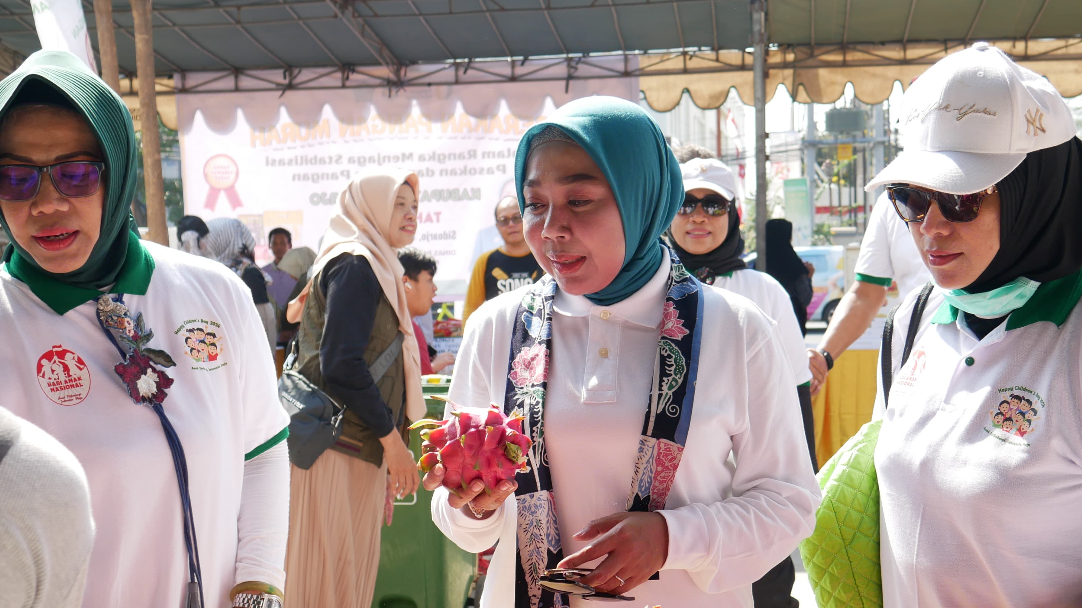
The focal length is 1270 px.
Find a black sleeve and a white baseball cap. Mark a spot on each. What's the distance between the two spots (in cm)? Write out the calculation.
Black sleeve: pixel (352, 340), depth ~ 282.5 cm
White baseball cap: pixel (973, 123), depth ~ 159.5 cm
Difference across the image ~ 105.0 cm
Depth difference = 282.5 - 159.5 = 123.0 cm
Straight-line distance = sqrt(difference across the image**2 + depth difference**2) = sqrt(105.0**2 + 123.0**2) = 161.7 cm
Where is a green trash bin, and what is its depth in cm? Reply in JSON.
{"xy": [421, 561], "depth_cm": 330.6}
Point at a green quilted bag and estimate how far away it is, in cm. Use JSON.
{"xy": [855, 529], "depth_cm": 177.7}
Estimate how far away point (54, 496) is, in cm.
104.6
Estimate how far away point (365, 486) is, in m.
3.01
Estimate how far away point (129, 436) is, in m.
1.66
